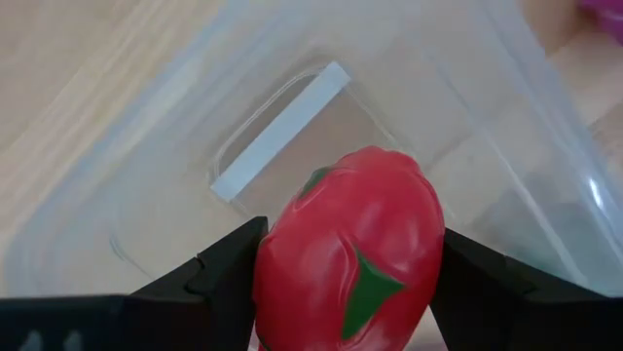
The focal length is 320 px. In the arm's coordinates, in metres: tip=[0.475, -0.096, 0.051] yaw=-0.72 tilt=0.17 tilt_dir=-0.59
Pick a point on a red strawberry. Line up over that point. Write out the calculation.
Red strawberry: at (349, 258)
Spot straight below the gripper: (343, 233)
Offset right in the picture ≈ -0.007 m
Offset up in the picture ≈ 0.013 m (measured parallel to the ground, though from here the point appears below the landing spot)
Picture right, in the arm's axes = (cos(yaw), sin(yaw)) = (cos(-0.72), sin(-0.72)) = (0.752, -0.659)
Picture up, in the arm's axes = (-sin(yaw), cos(yaw)) = (0.659, 0.752)
Move = offset right * picture right + offset up * picture up = -0.007 * (0.752, -0.659) + 0.013 * (0.659, 0.752) = (0.003, 0.014) m
Goal = tip + move = (0.475, -0.096) + (0.003, 0.014) = (0.478, -0.082) m
Distance to move = sqrt(0.003^2 + 0.014^2) = 0.014 m
Lined up before the move (within 0.02 m)? 0.014 < 0.02, so yes
